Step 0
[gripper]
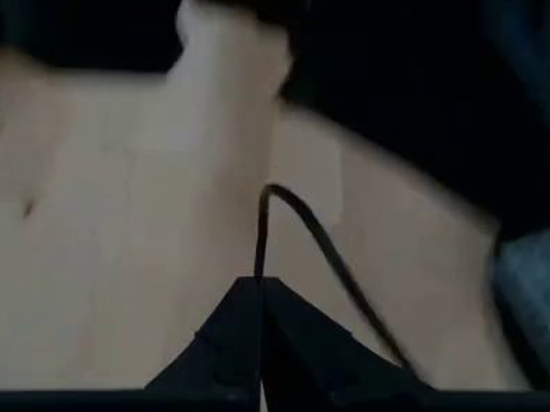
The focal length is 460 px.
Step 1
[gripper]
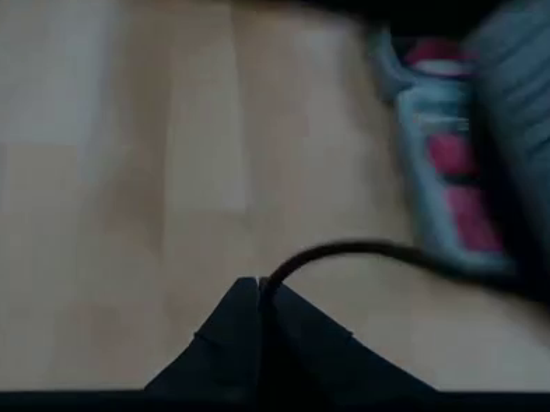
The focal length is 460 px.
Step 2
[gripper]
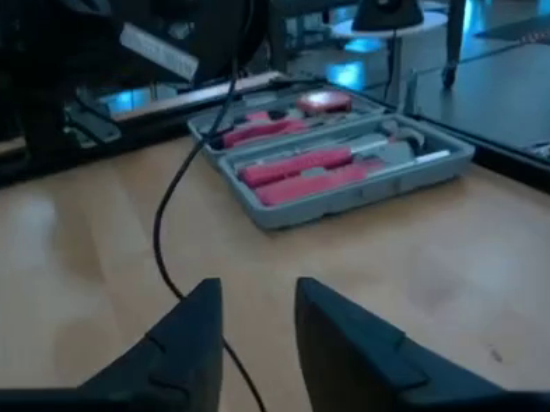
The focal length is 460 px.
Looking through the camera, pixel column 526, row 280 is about 30.6 centimetres away.
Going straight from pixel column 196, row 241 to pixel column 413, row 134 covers 23.9 centimetres.
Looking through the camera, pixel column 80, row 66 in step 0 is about 8.1 centimetres away.
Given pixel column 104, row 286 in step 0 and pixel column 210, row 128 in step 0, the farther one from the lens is pixel column 210, row 128 in step 0.
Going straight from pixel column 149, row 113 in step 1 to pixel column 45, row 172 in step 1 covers 7.0 centimetres.
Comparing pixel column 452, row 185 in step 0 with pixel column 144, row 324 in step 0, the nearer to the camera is pixel column 452, row 185 in step 0.
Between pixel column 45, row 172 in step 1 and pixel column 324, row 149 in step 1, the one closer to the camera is pixel column 45, row 172 in step 1.
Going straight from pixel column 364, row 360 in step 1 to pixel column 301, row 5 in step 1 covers 35.6 centimetres.
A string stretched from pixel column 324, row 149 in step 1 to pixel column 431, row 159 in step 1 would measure 5.8 centimetres.
